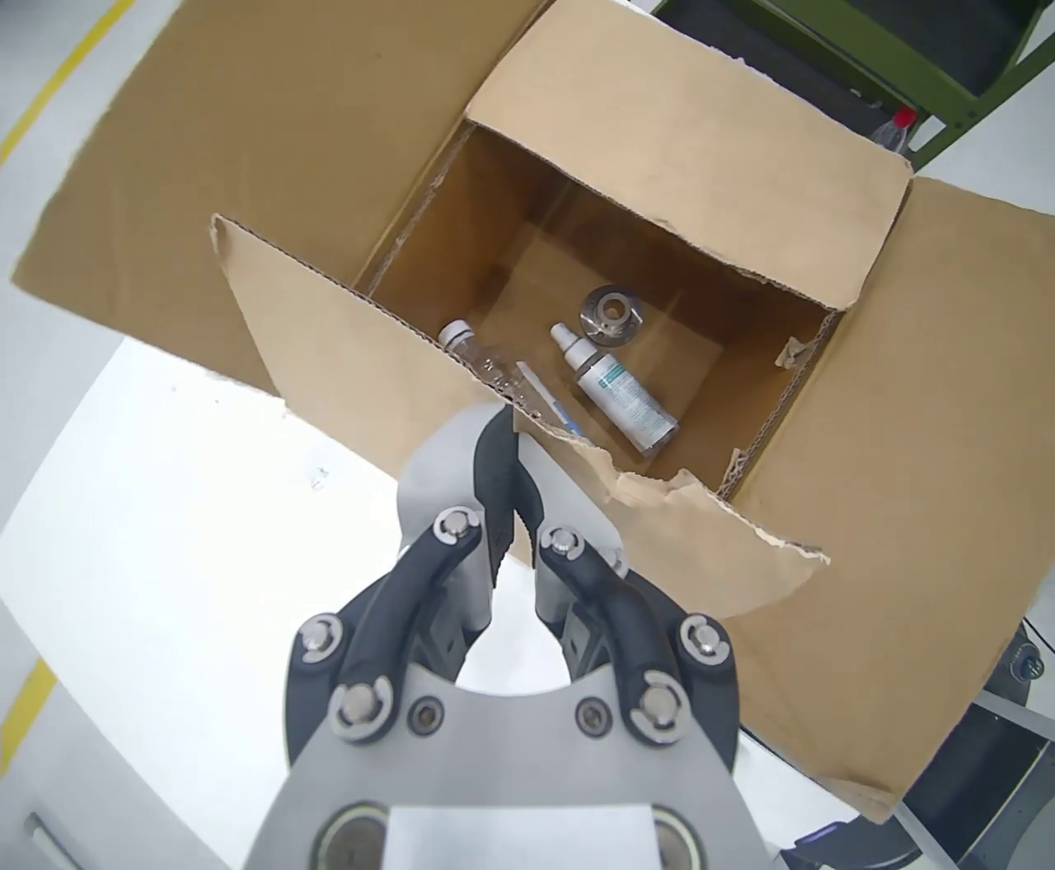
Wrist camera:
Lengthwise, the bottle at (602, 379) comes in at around 14 cm.
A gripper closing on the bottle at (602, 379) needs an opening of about 4 cm.
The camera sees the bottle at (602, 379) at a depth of 33 cm.
